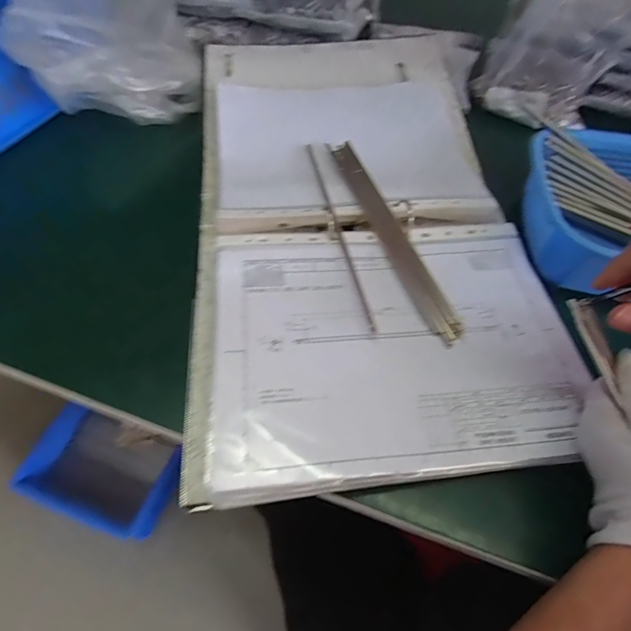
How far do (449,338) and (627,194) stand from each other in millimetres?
281

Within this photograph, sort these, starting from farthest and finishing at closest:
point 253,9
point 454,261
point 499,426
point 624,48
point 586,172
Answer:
point 253,9
point 624,48
point 586,172
point 454,261
point 499,426

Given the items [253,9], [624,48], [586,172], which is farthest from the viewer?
[253,9]

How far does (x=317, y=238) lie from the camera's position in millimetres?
386

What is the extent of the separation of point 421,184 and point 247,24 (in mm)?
407

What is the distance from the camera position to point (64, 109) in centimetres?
44.7

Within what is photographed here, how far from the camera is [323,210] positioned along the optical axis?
408mm

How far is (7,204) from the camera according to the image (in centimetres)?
47.9

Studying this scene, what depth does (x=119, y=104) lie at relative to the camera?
491 mm

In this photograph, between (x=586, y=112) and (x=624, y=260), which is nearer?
(x=624, y=260)

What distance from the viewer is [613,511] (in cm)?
23.9

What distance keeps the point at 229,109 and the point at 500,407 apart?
1.593ft

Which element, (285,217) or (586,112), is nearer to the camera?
(285,217)

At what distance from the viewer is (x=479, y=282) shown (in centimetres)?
37.0

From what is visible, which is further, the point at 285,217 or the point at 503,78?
the point at 503,78

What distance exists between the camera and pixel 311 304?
34.9 cm

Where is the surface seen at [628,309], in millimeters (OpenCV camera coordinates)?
(192, -4, 242)

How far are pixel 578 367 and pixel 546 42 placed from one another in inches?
20.59

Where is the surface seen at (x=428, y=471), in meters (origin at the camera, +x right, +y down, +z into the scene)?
(0.080, 0.111, 0.280)

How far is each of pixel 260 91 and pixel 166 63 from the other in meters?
0.122

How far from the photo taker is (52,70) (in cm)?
43.0

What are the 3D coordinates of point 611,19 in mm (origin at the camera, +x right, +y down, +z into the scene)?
(393, -392, 523)

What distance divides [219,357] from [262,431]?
71 mm
